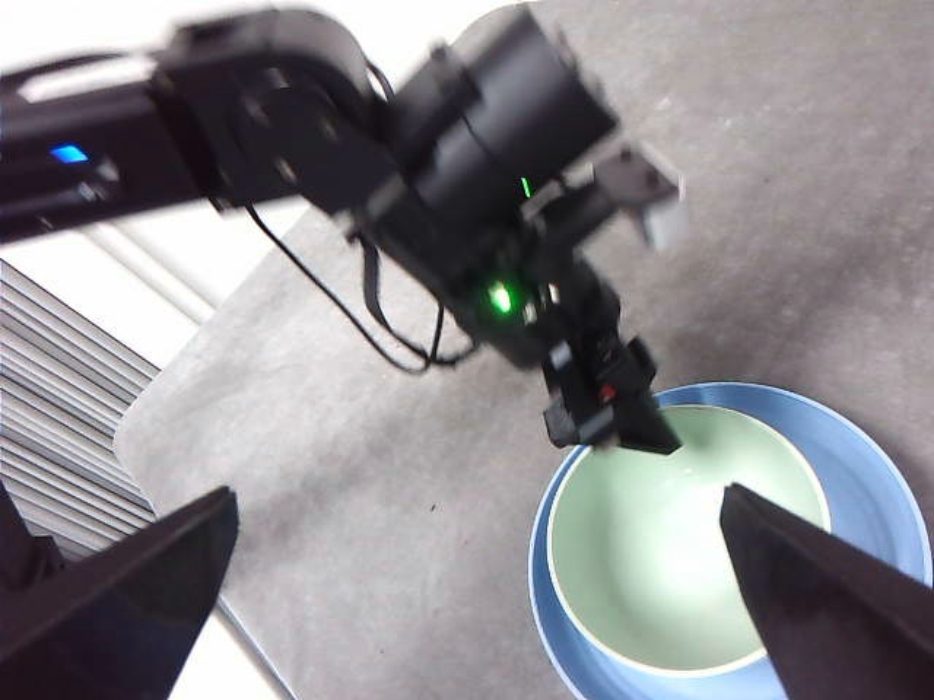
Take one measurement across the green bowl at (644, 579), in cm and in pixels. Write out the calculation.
Real size: about 13.5 cm
Edge pixels: (617, 657), (743, 414)
Size in pixels = sqrt((743 - 617)^2 + (657 - 414)^2) = 274 px
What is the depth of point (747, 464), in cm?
34.6
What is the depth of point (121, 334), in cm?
130.3
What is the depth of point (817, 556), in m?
0.092
